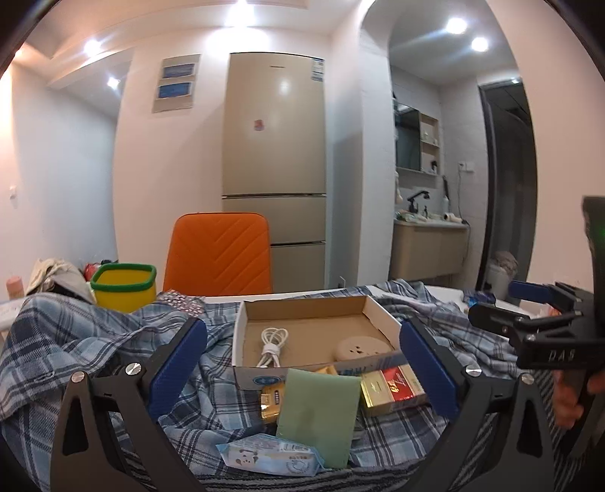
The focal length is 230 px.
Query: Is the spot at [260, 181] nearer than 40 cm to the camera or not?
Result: no
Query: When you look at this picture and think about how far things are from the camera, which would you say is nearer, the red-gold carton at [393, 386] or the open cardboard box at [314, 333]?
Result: the red-gold carton
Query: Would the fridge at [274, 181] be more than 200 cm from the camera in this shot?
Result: no
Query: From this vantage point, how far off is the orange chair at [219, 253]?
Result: ~69.6 cm
